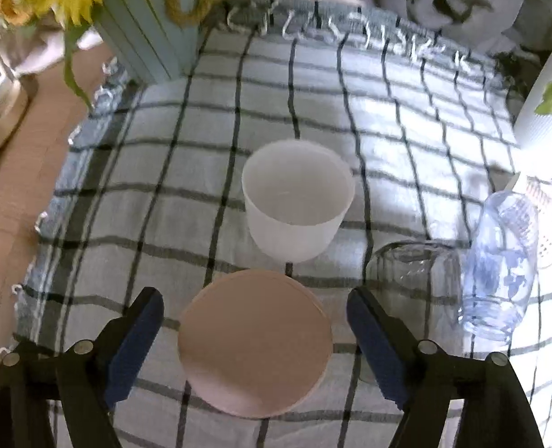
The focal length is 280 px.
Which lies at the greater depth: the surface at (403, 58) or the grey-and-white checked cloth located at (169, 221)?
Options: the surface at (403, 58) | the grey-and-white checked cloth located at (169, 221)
the surface at (403, 58)
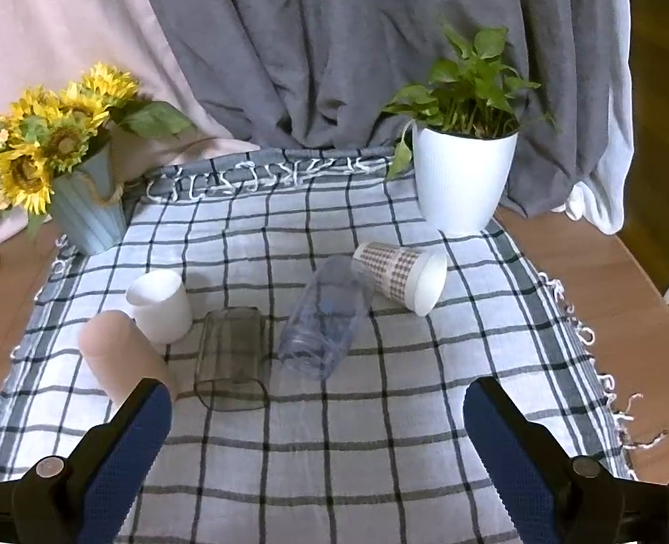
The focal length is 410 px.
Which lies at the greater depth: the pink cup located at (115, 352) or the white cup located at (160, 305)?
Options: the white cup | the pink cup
the white cup
